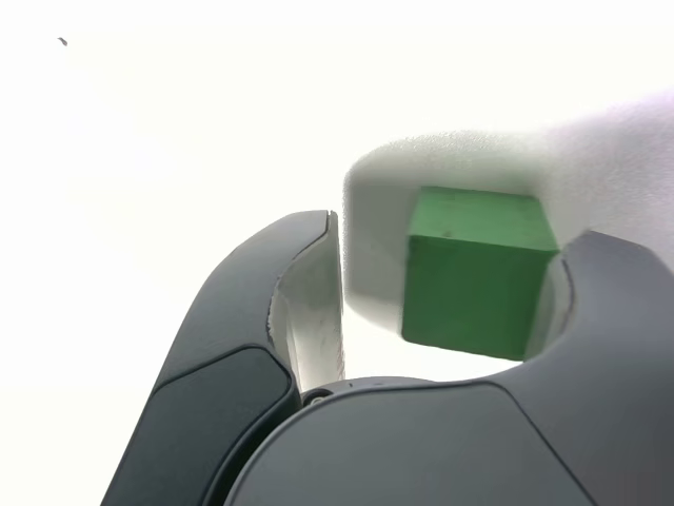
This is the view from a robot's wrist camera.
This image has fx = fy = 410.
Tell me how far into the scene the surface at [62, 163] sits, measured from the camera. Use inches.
7.3 in

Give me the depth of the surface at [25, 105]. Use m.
0.175 m

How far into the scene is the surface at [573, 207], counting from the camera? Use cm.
13.0 cm

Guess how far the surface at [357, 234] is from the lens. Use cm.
15.8 cm

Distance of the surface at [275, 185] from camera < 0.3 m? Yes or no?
yes

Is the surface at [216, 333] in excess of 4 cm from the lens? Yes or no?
yes

